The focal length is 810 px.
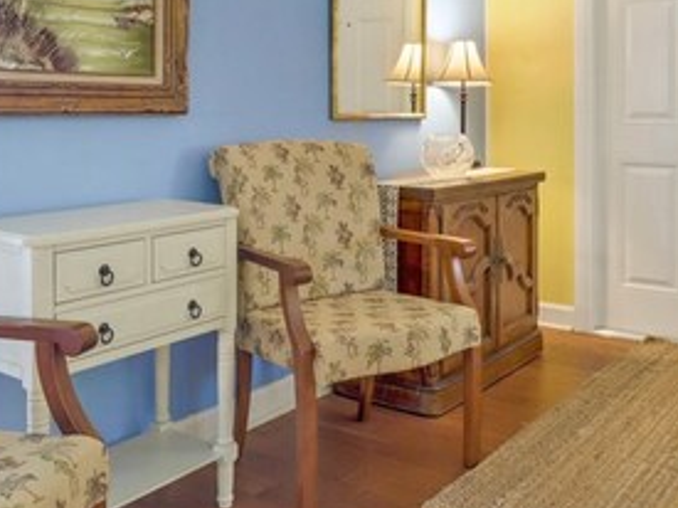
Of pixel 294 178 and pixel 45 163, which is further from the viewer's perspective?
pixel 294 178

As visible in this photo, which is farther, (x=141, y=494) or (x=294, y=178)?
(x=294, y=178)

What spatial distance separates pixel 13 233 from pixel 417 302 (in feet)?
4.18

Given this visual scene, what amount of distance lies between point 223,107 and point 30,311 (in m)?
1.10

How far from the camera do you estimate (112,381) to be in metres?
2.50

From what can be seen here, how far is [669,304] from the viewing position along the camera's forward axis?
12.4ft

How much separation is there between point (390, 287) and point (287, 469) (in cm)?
80

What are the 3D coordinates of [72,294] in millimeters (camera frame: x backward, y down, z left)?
(-1906, 84, 595)

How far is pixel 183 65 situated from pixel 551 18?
2.14m

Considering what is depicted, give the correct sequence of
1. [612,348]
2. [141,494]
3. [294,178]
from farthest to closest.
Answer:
[612,348] → [294,178] → [141,494]

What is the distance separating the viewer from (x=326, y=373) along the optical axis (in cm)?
222

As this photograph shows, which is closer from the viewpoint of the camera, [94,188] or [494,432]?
[94,188]

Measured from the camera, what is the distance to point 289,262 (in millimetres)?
2226

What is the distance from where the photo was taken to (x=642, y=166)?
12.4 feet

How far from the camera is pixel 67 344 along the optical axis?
1.56 m

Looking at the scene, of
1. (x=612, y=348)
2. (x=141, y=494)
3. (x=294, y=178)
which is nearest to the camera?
(x=141, y=494)

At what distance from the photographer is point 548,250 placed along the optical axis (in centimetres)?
408

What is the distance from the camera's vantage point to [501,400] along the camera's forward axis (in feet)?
10.2

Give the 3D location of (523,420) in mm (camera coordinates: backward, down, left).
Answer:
(-2906, 577, -657)

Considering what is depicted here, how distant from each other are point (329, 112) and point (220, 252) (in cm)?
107

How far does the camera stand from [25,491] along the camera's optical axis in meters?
1.38

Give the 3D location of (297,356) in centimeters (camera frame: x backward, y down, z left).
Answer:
(-220, 26, 10)

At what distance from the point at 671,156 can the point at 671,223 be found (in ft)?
1.03
